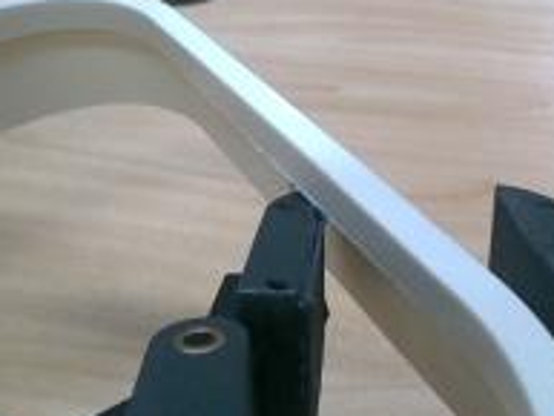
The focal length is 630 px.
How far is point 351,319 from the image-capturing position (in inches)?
7.90

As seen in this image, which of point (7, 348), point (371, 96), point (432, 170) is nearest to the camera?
point (7, 348)

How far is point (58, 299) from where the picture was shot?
21.9cm

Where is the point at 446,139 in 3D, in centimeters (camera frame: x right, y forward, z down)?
(7.4, 26.3, -3.0)

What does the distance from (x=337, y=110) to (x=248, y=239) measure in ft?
0.282

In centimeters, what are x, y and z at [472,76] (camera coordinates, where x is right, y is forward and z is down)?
(9.6, 29.7, -6.5)

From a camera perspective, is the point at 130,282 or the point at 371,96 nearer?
the point at 130,282

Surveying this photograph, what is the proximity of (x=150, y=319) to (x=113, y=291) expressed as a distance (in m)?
0.020

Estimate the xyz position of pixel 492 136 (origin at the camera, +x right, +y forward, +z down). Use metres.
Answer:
(0.094, 0.262, -0.031)

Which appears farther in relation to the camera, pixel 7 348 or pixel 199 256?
pixel 199 256

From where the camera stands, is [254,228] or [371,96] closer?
[254,228]

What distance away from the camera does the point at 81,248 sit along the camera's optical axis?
0.236 meters

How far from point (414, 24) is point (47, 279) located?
22.9 centimetres

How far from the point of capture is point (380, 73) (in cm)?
30.6

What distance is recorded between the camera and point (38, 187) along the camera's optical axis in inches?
10.36

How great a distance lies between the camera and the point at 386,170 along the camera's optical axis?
0.252 m

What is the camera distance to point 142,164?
269mm

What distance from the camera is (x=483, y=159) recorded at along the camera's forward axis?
0.826ft

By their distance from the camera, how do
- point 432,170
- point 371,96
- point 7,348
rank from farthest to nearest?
point 371,96 → point 432,170 → point 7,348

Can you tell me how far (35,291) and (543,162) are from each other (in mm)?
199

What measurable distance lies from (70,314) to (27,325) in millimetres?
13

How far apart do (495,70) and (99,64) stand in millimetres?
208

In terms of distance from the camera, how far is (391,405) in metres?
0.178
